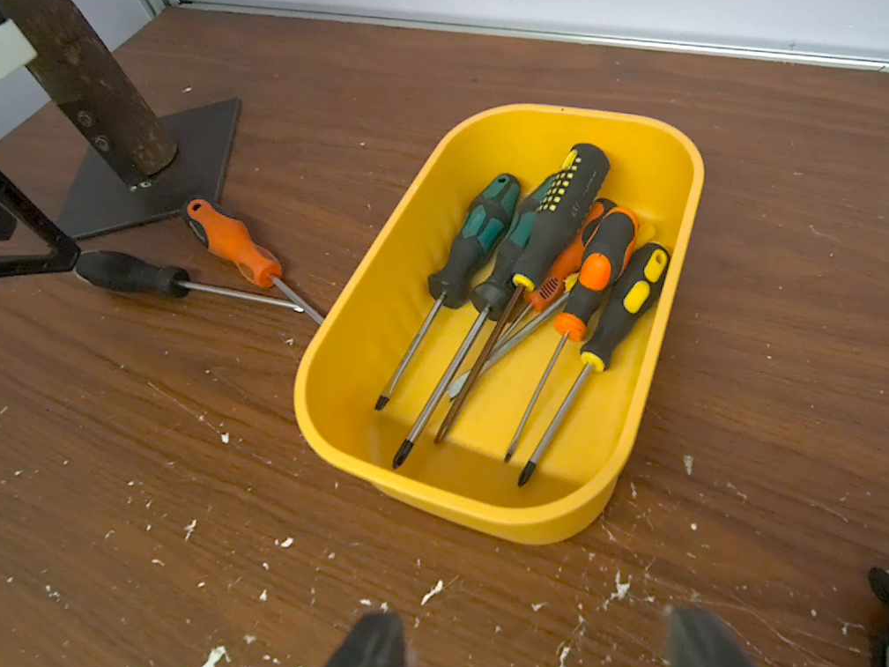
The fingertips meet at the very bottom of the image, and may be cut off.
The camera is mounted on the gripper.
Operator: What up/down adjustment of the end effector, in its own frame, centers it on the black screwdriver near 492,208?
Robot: Down: 1.2 inches.
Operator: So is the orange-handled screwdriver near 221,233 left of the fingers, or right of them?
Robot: Left.
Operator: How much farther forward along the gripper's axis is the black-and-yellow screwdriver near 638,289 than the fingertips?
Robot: About 10.0 inches.
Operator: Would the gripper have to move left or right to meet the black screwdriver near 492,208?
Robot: Left.
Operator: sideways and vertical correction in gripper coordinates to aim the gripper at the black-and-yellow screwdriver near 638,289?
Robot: Right: 2.6 inches / down: 2.2 inches.
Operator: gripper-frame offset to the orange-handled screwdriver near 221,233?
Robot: Left: 8.8 inches / down: 2.4 inches / forward: 13.9 inches.
